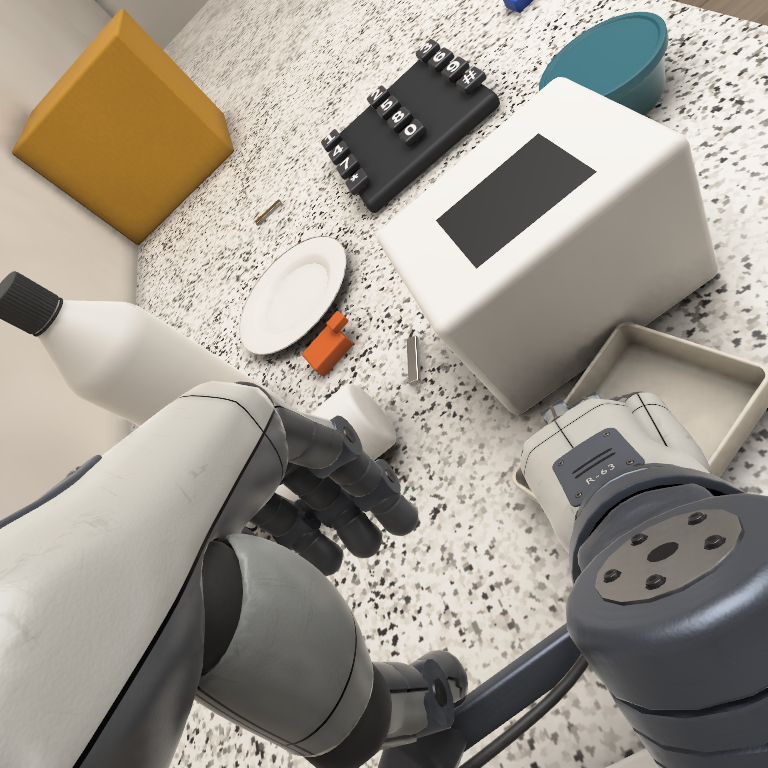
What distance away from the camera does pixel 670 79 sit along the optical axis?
0.506 meters

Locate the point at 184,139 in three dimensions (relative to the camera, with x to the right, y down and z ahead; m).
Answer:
(-0.392, -0.481, 1.065)

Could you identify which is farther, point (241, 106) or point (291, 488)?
point (241, 106)

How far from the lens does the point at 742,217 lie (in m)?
0.400

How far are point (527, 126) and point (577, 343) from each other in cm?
15.8

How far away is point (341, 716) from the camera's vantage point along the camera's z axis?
0.340ft

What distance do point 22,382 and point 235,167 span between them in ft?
1.936

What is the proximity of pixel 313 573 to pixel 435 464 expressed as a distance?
0.356 meters

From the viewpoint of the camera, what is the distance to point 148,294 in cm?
101.3

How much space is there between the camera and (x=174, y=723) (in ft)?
0.248

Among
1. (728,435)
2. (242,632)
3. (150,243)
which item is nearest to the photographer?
(242,632)

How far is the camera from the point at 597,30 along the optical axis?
0.525 m

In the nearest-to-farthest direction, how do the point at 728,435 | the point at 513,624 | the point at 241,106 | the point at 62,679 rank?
the point at 62,679 → the point at 728,435 → the point at 513,624 → the point at 241,106

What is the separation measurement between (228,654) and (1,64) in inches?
61.44

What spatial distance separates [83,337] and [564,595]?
0.412 metres

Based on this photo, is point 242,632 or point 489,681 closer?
point 242,632

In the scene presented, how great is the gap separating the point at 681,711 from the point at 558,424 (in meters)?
0.188

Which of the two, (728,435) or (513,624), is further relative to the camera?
(513,624)

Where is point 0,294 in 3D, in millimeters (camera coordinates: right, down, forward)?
(-294, -68, 415)

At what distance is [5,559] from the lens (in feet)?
0.234

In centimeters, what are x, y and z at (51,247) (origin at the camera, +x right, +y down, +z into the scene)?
(-56.5, -23.2, 92.0)

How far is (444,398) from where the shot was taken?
482mm

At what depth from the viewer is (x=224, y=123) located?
1199mm
